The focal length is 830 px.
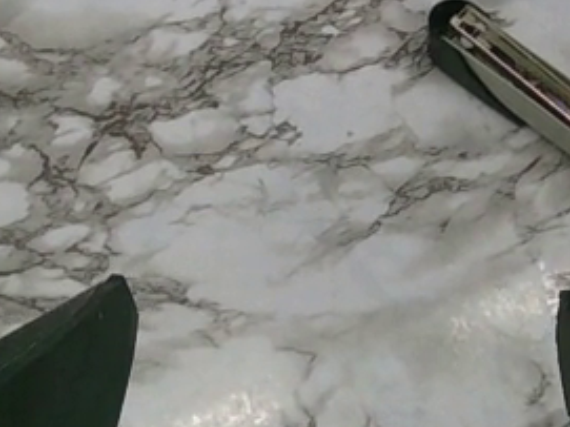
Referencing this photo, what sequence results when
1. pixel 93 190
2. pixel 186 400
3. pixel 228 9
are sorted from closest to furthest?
pixel 186 400, pixel 93 190, pixel 228 9

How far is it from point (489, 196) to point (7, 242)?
217 mm

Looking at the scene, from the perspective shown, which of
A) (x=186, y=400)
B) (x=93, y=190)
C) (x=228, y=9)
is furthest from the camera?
(x=228, y=9)

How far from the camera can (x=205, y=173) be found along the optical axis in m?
0.385

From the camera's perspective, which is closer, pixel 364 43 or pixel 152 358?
pixel 152 358

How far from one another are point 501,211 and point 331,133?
0.088 metres

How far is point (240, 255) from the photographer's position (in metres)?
0.373

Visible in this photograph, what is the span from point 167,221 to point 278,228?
0.164 ft

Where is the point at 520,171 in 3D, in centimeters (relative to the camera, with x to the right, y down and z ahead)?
(11.1, -2.0, 38.0)

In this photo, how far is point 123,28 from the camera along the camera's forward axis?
0.408 m

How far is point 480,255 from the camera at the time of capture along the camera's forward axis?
0.369 m

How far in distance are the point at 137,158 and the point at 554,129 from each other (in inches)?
7.55

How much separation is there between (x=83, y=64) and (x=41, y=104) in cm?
2.7

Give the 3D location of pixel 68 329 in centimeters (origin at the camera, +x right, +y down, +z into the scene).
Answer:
(-3.1, 1.7, 12.4)

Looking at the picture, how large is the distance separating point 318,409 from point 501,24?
208 mm

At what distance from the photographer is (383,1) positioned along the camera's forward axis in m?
0.409

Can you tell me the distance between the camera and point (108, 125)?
0.393m

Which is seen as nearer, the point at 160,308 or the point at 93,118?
the point at 160,308

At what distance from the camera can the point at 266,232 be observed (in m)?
0.375

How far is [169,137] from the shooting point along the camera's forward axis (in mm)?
390

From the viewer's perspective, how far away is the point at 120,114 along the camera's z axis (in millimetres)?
394

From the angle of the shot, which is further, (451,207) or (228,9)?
(228,9)

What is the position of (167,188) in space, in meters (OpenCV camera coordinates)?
(-0.053, -0.012, 0.383)
